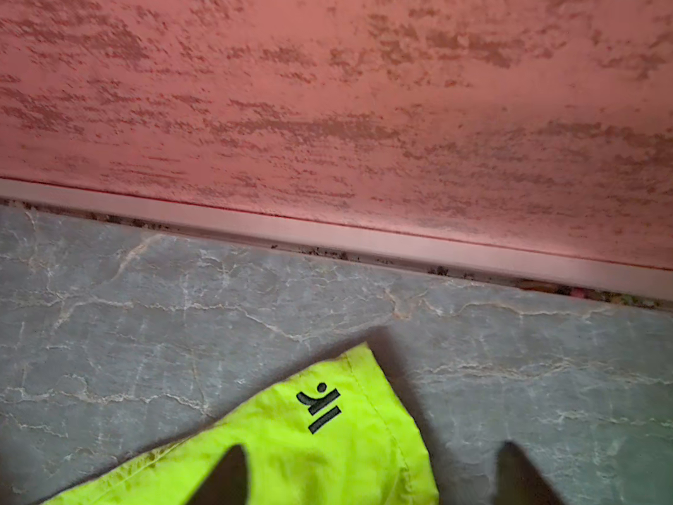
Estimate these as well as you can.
- camera-to-point at (173, 447) distance (cm): 31.5
- the point at (184, 414) camera distance (cm): 33.8
- the point at (392, 433) camera distance (cm): 28.6
- range the point at (265, 215) to the point at (152, 480) (cm): 20.4
- the point at (265, 215) z-depth (cm): 39.0
- the point at (278, 237) camera depth (cm): 37.4
